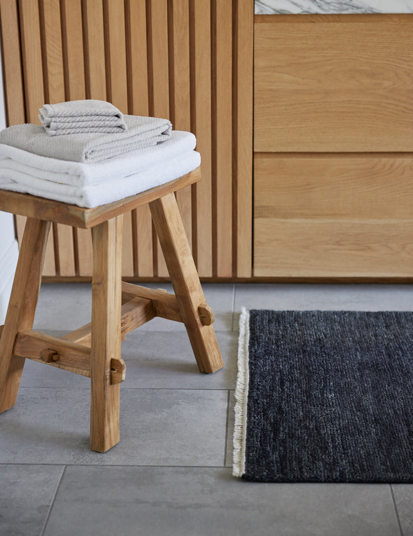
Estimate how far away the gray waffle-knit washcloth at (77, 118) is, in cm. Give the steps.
Edges: (39, 119), (123, 115)
Actual span: about 15.7 cm
Apparent span = sqrt((123 - 39)^2 + (119 - 115)^2) = 84 px
Focal length: about 1220 px
Depth = focal length * actual span / apparent span = 1220 * 15.7 / 84 = 228.0 cm
